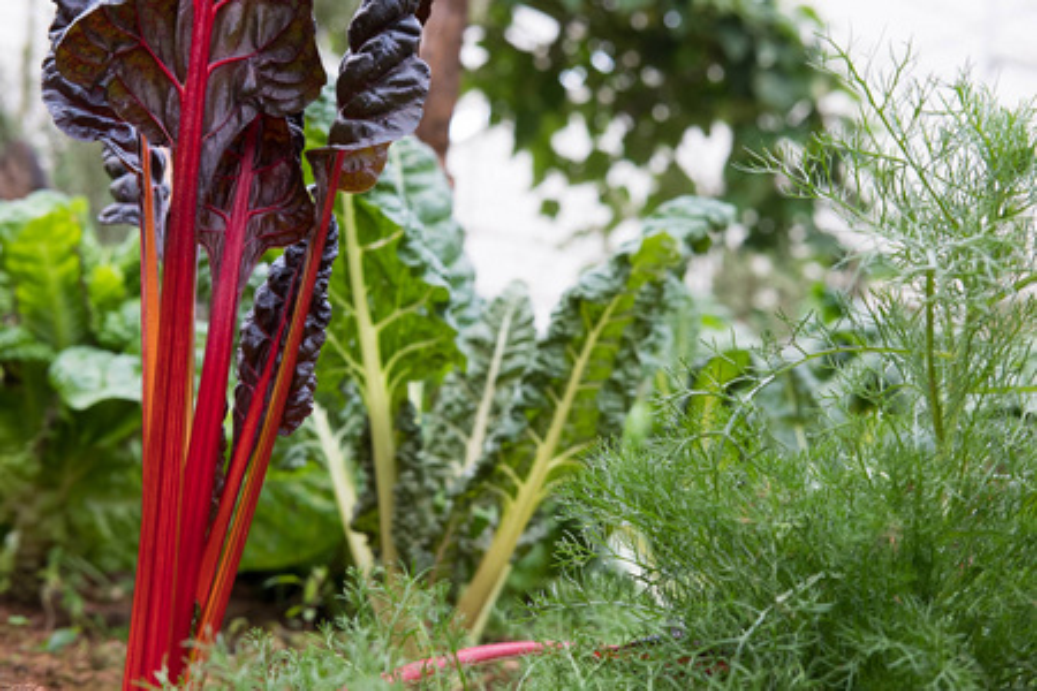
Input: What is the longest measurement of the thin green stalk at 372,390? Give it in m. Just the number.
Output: 0.312
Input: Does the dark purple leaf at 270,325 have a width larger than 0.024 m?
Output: yes
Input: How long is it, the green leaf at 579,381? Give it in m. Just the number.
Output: 0.394
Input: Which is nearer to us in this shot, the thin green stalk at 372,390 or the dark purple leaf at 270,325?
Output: dark purple leaf
